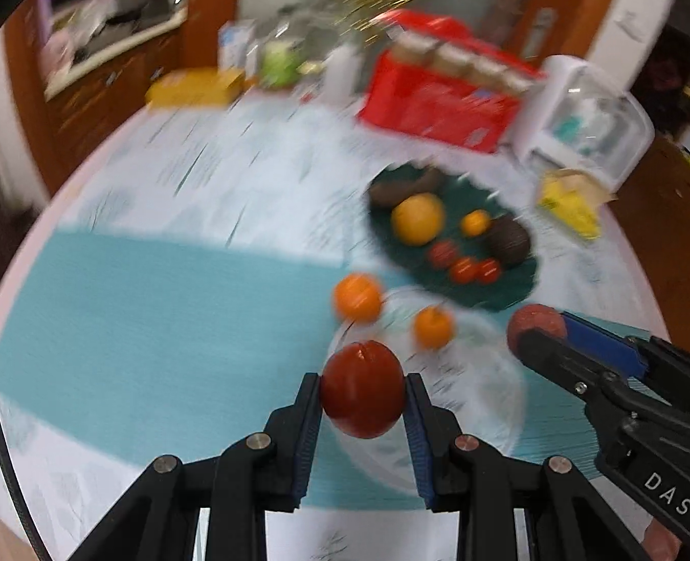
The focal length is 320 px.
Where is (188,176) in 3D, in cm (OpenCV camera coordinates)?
(-20.7, -14.0, 36.4)

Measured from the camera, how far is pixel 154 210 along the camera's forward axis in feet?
1.057

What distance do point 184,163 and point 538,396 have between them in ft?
1.735

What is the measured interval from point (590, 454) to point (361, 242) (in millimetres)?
368

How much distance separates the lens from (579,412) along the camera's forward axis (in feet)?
0.868

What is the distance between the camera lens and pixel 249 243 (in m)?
0.316

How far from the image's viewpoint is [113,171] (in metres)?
0.354

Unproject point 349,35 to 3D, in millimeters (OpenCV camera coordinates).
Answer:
(3, -453, 449)

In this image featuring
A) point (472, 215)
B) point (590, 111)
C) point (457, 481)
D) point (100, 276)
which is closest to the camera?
point (457, 481)

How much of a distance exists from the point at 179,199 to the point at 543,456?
0.497 m

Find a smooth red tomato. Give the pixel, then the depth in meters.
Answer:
(362,396), 0.100 meters

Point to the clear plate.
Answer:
(487, 392)

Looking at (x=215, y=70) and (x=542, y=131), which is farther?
(x=215, y=70)

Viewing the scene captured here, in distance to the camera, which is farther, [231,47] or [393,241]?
[231,47]

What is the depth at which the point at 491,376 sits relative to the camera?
27.7cm

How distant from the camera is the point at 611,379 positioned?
0.277ft

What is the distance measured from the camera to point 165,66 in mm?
540

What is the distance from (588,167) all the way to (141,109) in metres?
0.902

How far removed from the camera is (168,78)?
473 mm
